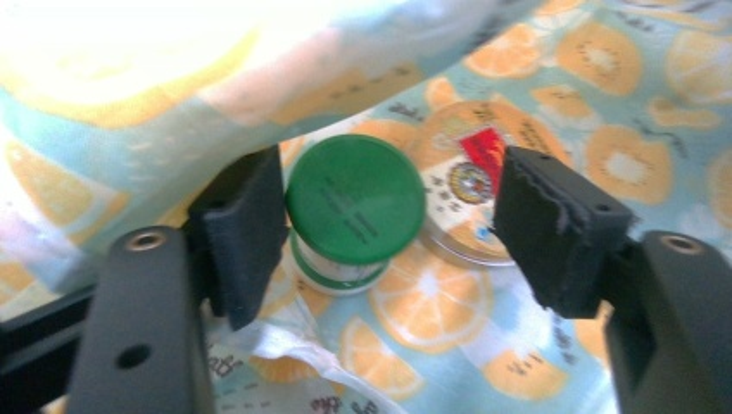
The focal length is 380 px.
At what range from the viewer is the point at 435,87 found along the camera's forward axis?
0.193m

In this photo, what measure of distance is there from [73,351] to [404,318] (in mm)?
105

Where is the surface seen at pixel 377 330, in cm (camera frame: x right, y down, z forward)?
(0.4, 4.6, 14.1)

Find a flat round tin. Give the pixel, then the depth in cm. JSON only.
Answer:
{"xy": [470, 195], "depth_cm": 14.6}

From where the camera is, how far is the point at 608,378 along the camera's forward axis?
0.146m

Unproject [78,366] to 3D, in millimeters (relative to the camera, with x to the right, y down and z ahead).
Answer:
(-36, 20, 47)

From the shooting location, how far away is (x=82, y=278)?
0.277 feet

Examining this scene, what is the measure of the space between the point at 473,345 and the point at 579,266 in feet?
0.256

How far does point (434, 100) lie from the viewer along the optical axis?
0.617 feet

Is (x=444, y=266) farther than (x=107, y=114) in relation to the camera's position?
Yes

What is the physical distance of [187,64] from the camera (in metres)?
0.072

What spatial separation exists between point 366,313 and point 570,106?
0.493 feet

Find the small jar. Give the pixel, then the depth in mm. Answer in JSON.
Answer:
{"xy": [354, 207], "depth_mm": 108}

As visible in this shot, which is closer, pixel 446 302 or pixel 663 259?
pixel 663 259

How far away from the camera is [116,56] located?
0.075m

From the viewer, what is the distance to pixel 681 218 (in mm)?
176

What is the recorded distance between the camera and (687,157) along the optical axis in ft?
0.615

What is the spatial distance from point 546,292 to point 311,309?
0.085m

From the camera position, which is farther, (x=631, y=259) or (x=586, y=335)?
(x=586, y=335)
